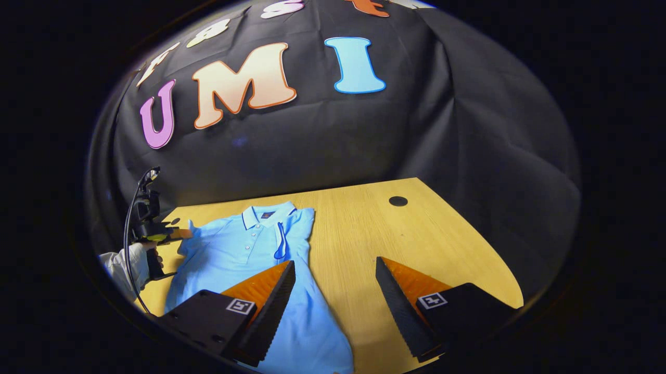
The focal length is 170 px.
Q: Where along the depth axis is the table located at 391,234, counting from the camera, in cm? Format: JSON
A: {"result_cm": 34.7}
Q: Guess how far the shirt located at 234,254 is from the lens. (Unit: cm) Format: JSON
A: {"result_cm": 31.4}
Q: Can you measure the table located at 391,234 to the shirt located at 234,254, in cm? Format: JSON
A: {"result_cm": 36.9}
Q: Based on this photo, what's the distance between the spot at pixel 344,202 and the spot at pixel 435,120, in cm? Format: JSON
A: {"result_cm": 50.4}
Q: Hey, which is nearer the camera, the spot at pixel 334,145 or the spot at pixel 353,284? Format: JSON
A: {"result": "spot at pixel 353,284"}
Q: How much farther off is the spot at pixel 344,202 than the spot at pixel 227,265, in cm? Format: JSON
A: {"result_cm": 20.5}
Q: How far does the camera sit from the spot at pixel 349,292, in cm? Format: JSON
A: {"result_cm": 23.2}
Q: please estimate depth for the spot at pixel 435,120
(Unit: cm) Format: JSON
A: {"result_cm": 49.9}
